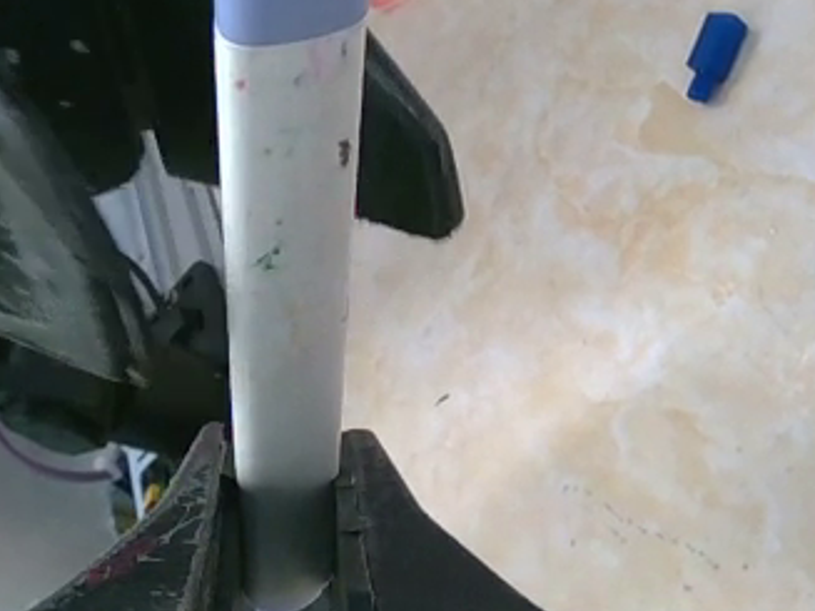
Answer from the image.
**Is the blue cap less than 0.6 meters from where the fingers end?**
Yep

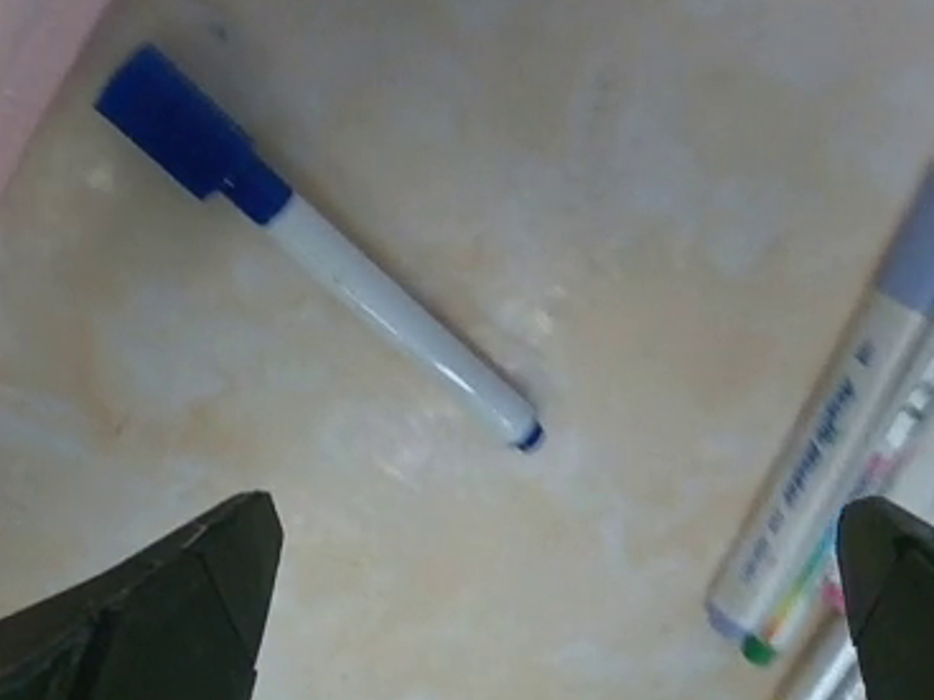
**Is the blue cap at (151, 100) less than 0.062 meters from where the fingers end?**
Nope

